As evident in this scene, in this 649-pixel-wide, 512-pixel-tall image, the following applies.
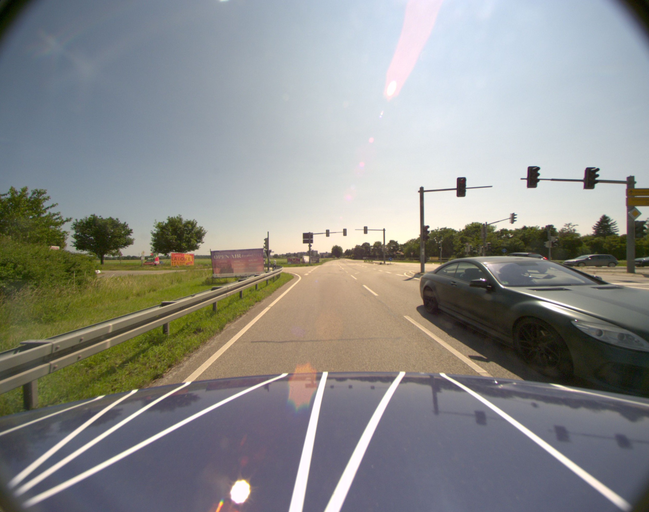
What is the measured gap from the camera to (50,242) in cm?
1410

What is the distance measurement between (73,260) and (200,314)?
13517mm

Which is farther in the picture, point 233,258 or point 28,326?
point 233,258

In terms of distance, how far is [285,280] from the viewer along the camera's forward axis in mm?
14719

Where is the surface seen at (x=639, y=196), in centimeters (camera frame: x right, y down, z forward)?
(2059, -408, 1494)

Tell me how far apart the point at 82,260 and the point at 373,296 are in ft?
62.2

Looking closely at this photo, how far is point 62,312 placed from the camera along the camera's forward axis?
715 centimetres

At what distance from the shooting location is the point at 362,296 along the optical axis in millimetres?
8961

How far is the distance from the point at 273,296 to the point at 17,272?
927 centimetres

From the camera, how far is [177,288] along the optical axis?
1385 centimetres

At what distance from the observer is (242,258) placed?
48.3ft

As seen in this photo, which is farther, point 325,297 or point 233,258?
point 233,258

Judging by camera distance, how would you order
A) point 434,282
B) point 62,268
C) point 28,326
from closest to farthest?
1. point 434,282
2. point 28,326
3. point 62,268

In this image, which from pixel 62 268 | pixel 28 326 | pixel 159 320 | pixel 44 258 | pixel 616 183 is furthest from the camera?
pixel 616 183

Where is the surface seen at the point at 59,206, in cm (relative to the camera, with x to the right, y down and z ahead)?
(-1676, -324, 1433)

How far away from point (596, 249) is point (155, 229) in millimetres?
116443

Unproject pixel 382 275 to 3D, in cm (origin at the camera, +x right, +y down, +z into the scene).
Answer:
(423, 129, 1704)

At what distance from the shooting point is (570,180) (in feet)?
49.4

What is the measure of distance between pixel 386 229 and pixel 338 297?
33.6 meters

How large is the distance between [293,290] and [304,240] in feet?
113

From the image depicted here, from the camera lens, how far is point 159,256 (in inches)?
1639

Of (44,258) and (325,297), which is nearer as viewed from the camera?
(325,297)

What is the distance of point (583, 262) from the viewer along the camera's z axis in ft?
83.4
